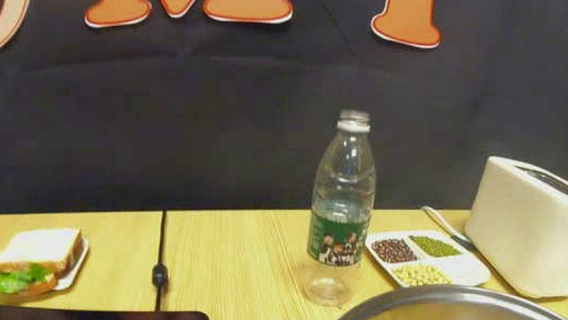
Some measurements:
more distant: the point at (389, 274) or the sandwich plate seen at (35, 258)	The point at (389, 274).
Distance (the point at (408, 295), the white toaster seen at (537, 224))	21.1 cm.
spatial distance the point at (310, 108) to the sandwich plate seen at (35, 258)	51.7 cm.
